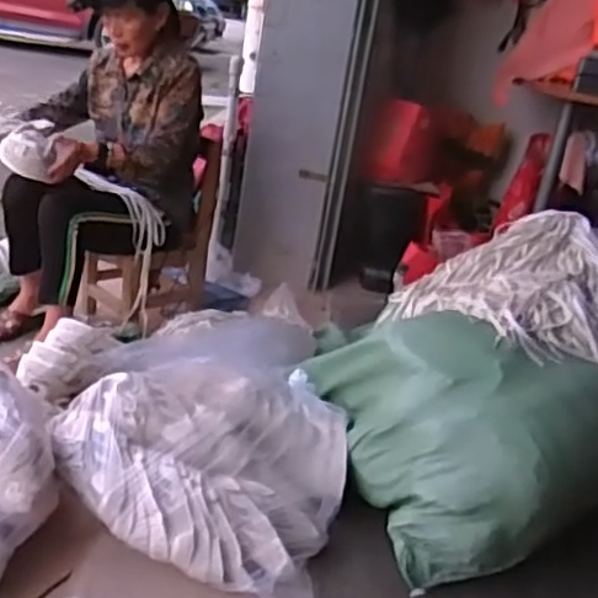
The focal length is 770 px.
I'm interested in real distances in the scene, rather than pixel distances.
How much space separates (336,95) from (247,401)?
1.46 meters

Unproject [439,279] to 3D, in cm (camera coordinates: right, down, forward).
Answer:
(33.9, -4.8, 195.5)

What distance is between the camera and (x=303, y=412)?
1640mm

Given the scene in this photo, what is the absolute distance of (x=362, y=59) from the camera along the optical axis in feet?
8.68

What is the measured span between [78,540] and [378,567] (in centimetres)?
56.2

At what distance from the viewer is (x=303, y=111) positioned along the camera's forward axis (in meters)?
2.71

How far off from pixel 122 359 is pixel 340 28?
1.35m

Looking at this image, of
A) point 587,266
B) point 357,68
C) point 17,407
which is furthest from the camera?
point 357,68

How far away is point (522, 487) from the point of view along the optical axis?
1415mm

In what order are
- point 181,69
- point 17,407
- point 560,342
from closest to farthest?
point 17,407 < point 560,342 < point 181,69

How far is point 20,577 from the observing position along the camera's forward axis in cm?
132.8

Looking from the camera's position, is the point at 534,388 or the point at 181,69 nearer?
the point at 534,388

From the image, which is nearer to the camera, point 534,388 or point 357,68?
point 534,388

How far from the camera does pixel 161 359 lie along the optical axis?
78.82 inches

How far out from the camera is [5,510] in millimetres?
1260

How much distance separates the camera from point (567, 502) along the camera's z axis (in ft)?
4.83

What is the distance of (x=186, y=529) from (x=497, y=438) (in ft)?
1.85

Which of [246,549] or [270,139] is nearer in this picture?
[246,549]

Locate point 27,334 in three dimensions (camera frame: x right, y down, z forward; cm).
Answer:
(-81.4, 10.5, 223.5)

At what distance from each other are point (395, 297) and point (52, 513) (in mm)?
1005

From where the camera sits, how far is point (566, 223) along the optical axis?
2.06m

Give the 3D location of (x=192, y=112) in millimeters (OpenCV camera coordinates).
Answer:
(-312, -543, 2211)

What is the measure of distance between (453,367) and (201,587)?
612 mm
